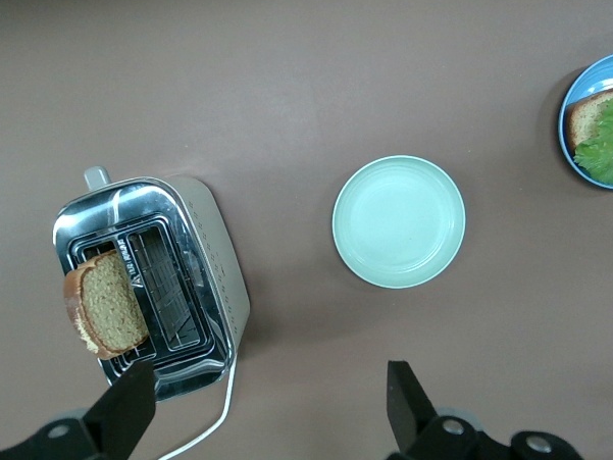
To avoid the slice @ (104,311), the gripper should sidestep right.
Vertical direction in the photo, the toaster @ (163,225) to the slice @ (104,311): down.
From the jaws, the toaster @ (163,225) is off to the left as seen in the photo.
